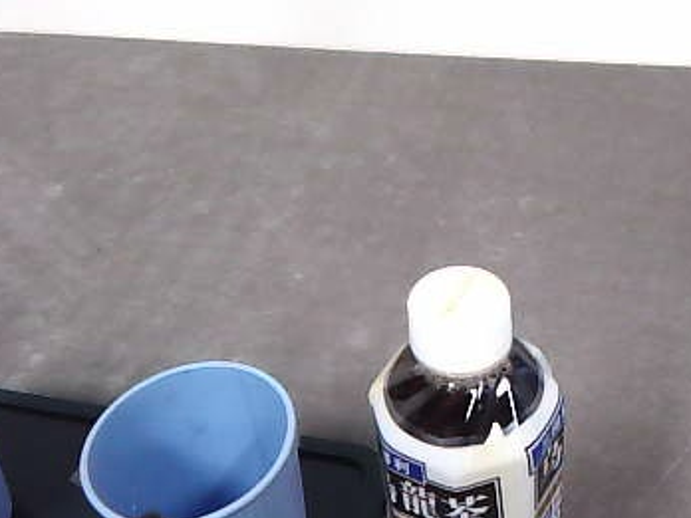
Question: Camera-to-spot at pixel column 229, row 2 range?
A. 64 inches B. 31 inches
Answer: B. 31 inches

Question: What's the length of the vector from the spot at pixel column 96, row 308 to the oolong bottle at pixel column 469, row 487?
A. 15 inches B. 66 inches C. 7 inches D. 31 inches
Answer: A. 15 inches

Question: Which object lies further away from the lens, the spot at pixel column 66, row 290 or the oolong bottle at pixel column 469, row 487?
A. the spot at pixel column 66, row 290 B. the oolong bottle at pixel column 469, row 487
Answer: A. the spot at pixel column 66, row 290

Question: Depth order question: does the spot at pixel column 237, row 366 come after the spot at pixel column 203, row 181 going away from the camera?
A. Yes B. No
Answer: B. No

